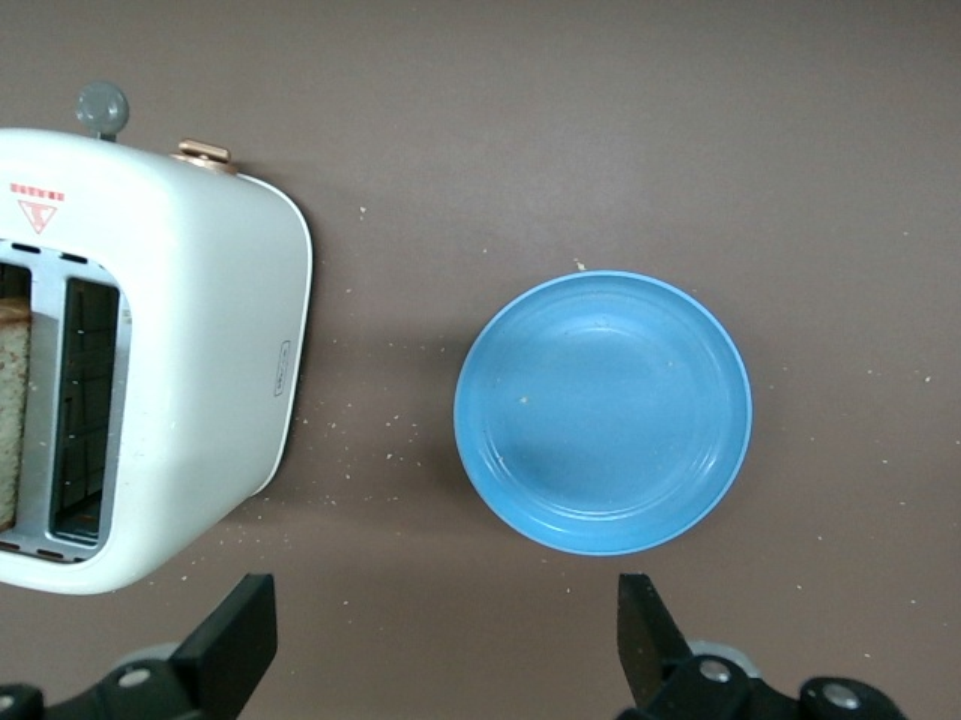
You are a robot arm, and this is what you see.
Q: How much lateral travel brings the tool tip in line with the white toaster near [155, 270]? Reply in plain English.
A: To line the gripper up with the white toaster near [155, 270], it needs to move 136 millimetres to the left.
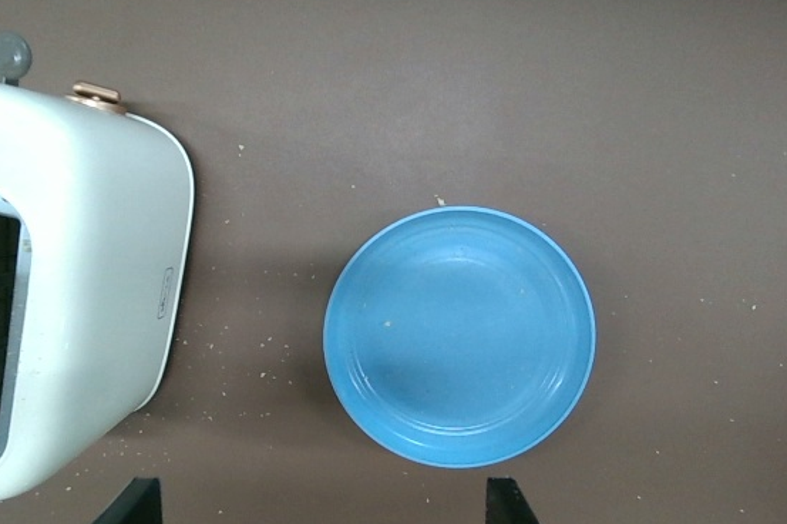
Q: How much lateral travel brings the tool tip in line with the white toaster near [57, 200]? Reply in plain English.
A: To line the gripper up with the white toaster near [57, 200], it needs to move 137 millimetres to the left.
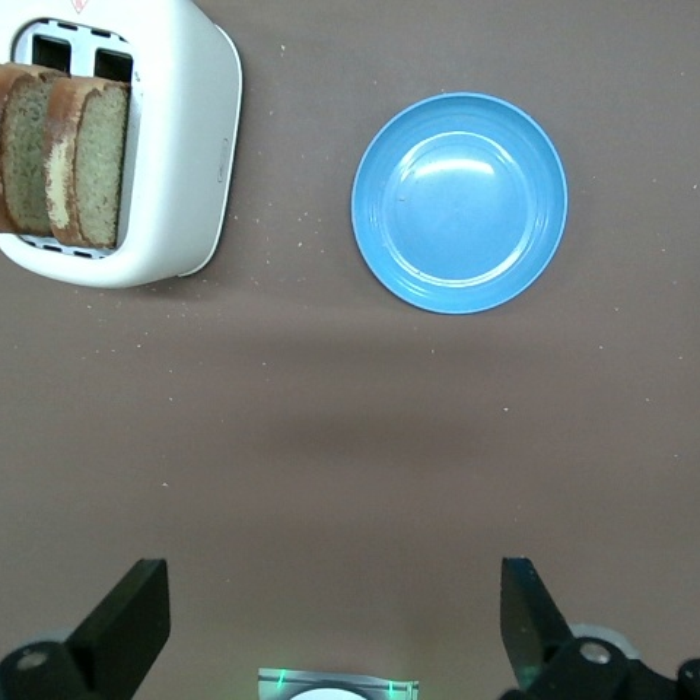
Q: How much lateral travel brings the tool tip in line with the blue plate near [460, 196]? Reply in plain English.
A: To line the gripper up with the blue plate near [460, 196], it needs to move 93 millimetres to the right.
